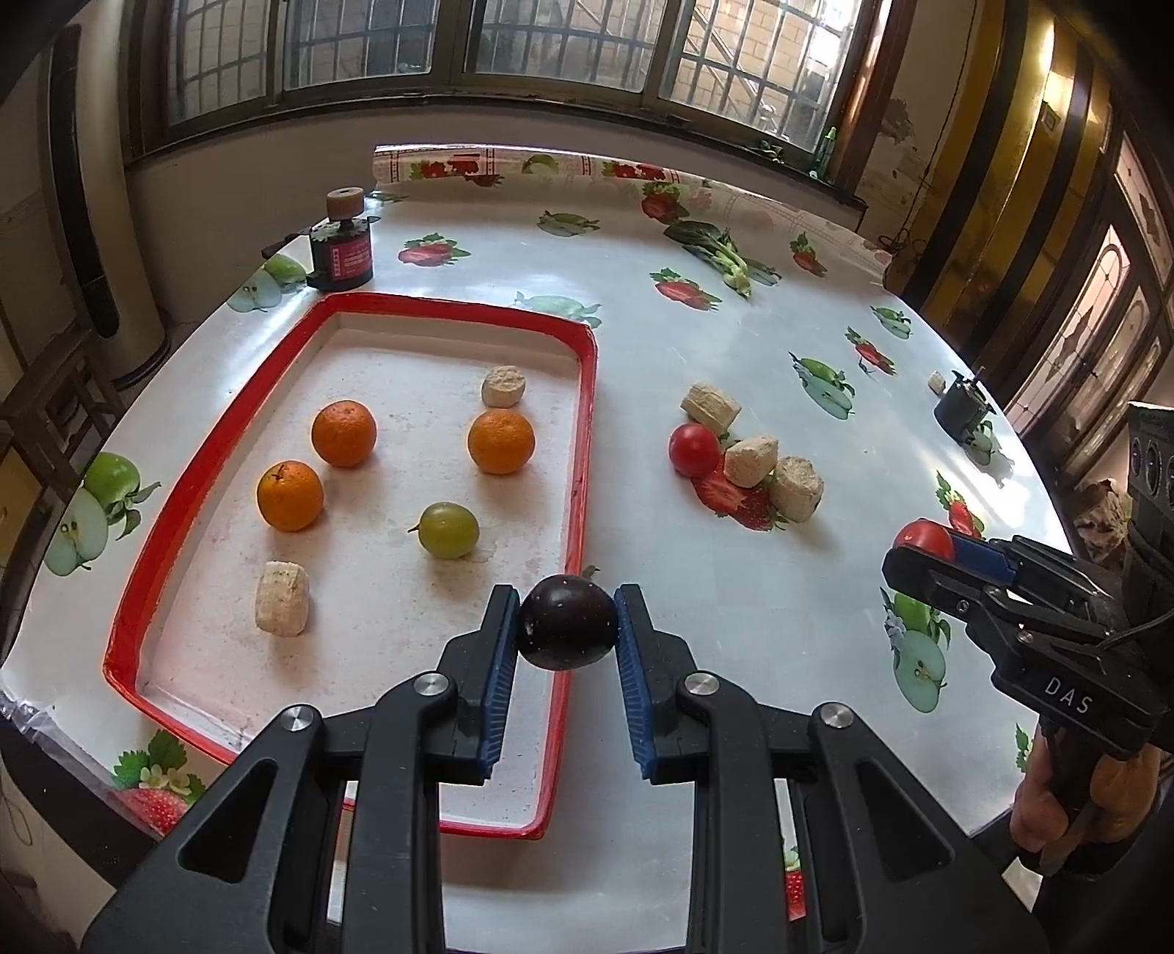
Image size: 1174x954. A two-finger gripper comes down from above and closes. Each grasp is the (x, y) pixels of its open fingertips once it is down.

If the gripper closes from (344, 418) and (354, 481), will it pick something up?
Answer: Yes

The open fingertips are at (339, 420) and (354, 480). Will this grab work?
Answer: Yes

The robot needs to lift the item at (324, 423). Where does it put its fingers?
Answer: [[305, 445], [395, 448]]

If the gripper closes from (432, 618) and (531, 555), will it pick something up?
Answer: No

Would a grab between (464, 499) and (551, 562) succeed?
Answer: No

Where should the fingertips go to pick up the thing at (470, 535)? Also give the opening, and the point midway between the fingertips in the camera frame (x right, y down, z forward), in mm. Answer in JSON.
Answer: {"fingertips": [[392, 535], [507, 543]], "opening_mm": 56, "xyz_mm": [-54, 27, 208]}

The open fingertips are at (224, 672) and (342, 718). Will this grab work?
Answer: No

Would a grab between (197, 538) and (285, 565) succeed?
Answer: No

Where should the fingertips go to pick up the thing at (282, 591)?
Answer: [[249, 604], [333, 611]]

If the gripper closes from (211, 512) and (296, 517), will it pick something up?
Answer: No

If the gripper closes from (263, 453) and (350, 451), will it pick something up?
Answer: No

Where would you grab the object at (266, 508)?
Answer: [[236, 502], [363, 509]]

